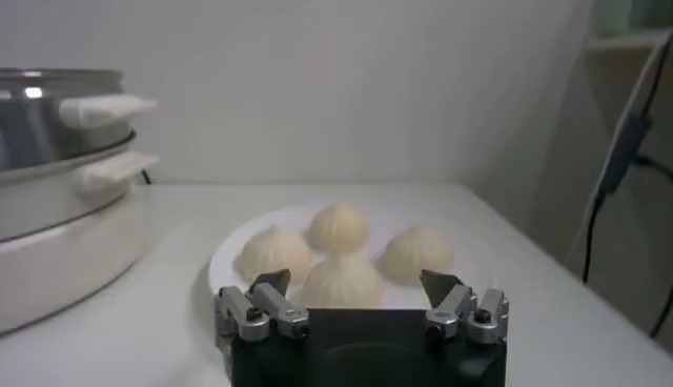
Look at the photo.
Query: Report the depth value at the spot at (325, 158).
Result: The spot at (325, 158) sits about 686 millimeters away.
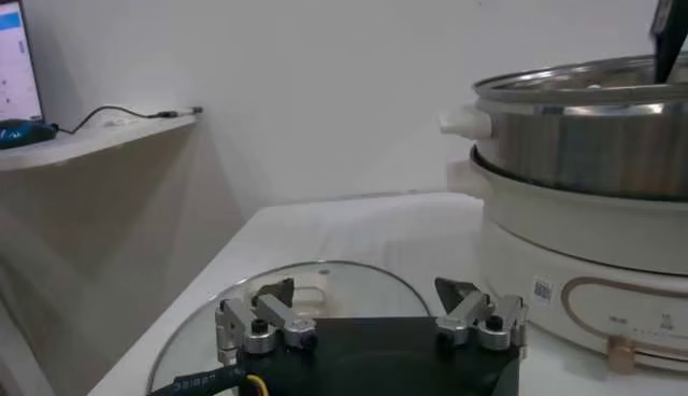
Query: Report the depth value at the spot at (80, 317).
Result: The spot at (80, 317) sits about 942 millimeters away.
